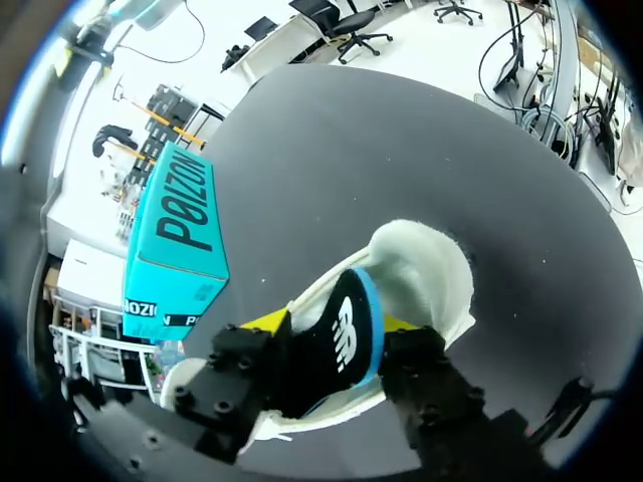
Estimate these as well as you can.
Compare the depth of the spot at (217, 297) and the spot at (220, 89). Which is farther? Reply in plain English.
That would be the spot at (220, 89).
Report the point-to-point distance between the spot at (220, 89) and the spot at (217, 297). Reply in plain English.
~114.2 in
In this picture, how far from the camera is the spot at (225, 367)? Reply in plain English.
The depth is 2.5 in.
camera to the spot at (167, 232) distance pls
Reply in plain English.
It's 10.1 in away.
